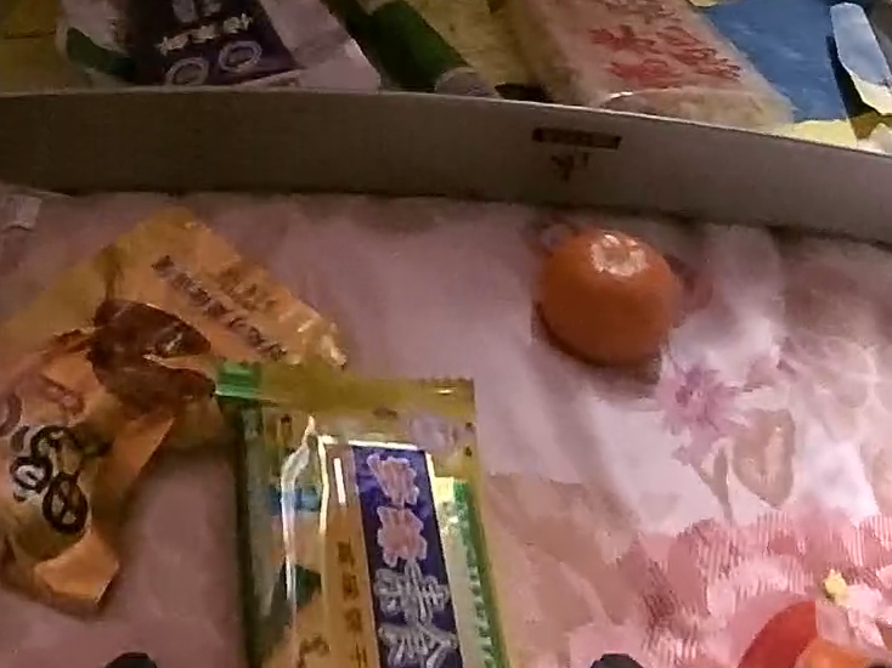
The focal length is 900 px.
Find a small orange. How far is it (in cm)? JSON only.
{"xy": [609, 293], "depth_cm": 20.7}
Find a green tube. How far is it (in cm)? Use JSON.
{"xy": [388, 29], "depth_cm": 26.2}
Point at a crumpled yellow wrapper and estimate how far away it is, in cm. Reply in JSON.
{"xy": [126, 388], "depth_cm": 18.5}
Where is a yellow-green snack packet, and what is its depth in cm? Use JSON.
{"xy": [382, 655], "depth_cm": 15.1}
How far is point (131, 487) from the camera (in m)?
0.18
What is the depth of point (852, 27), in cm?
30.8
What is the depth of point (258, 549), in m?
0.16
